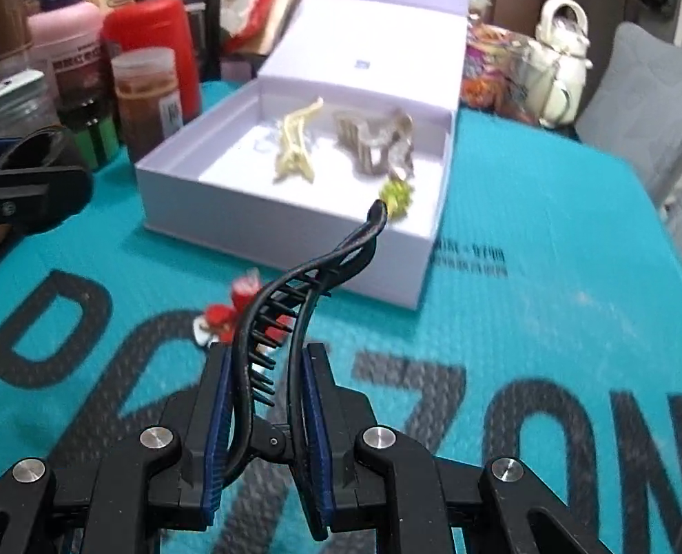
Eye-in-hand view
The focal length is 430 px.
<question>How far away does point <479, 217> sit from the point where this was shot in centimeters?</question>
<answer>36.7 centimeters.</answer>
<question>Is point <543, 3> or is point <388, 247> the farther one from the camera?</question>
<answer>Point <543, 3>.</answer>
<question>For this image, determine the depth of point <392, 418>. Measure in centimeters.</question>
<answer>22.7 centimeters.</answer>
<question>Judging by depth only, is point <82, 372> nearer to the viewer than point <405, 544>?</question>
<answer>No.</answer>
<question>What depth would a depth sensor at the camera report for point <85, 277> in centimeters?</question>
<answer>27.4 centimeters.</answer>
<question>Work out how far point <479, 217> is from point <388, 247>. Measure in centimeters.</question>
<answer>14.8 centimeters.</answer>
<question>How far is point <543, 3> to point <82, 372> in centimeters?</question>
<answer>419.8 centimeters.</answer>
